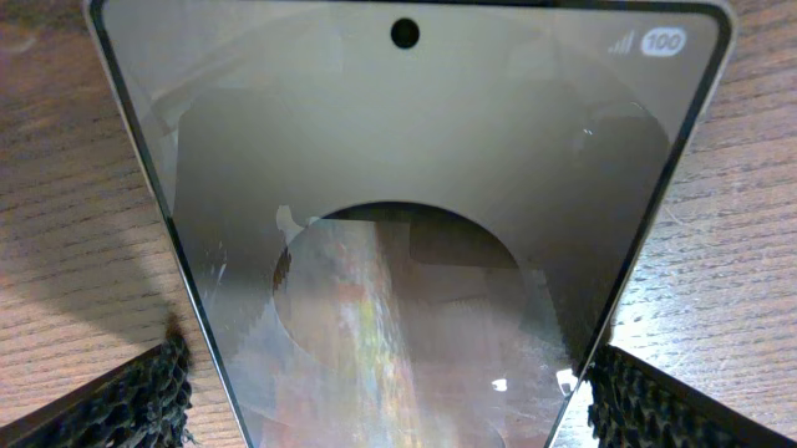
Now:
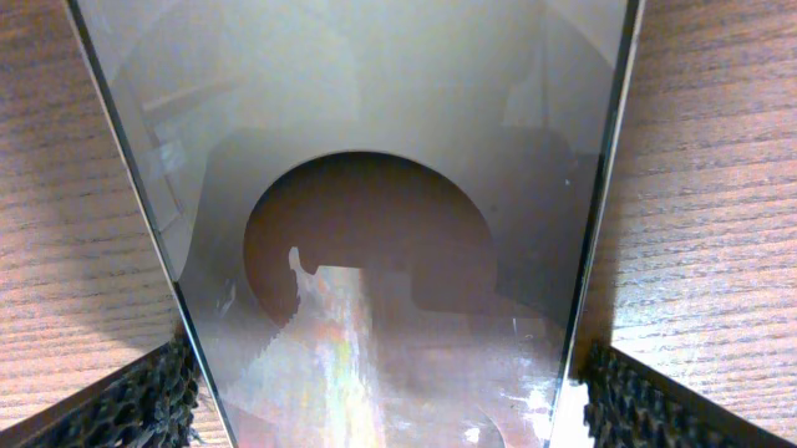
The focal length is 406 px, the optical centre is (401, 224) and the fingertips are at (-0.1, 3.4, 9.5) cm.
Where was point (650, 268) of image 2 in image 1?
[686, 282]
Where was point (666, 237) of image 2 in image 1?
[703, 254]
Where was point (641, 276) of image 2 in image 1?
[676, 291]
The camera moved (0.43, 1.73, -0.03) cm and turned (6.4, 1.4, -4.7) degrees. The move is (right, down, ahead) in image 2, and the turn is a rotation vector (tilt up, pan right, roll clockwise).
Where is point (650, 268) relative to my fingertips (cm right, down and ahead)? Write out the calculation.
In image 1: (686, 282)
Lens distortion: small
Corrected for the turn = (686, 282) rotated by (-6.4, -1.4, 4.7) degrees = (671, 351)
Parallax in y = 351 - 268 = 83 px
Pixels from centre = 351 - 224 = 127 px
Depth = (focal length * move down - pixels from centre * move ahead) / parallax = (406 * 1.73 - 127 * (-0.03)) / 83 = (702.38 - (-3.81)) / 83 = 706.19 / 83 = 8.5 cm
Right of the camera = (x - centre x) * depth / focal length = (650 - 401) * 8.5 / 406 = 5.2 cm
Down from the camera = (y - centre y) * depth / focal length = (268 - 224) * 8.5 / 406 = 0.9 cm
From the fingertips = (right, down, depth) - fingertips = (5.2, 0.9, 8.5) - (-0.1, 3.4, 9.5) = (5.3, -2.5, -1.0) cm
If I closed now, would that point be between the fingertips? no
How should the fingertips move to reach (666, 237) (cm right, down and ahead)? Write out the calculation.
In image 1: (703, 254)
Lens distortion: small
Corrected for the turn = (703, 254) rotated by (-6.4, -1.4, 4.7) degrees = (688, 324)
Parallax in y = 324 - 237 = 87 px
Pixels from centre = 324 - 224 = 100 px
Depth = (focal length * move down - pixels from centre * move ahead) / parallax = (406 * 1.73 - 100 * (-0.03)) / 87 = (702.38 - (-3)) / 87 = 705.38 / 87 = 8.1 cm
Right of the camera = (x - centre x) * depth / focal length = (666 - 401) * 8.1 / 406 = 5.3 cm
Down from the camera = (y - centre y) * depth / focal length = (237 - 224) * 8.1 / 406 = 0.3 cm
From the fingertips = (right, down, depth) - fingertips = (5.3, 0.3, 8.1) - (-0.1, 3.4, 9.5) = (5.4, -3.1, -1.4) cm
If I closed now, would that point be between the fingertips? no
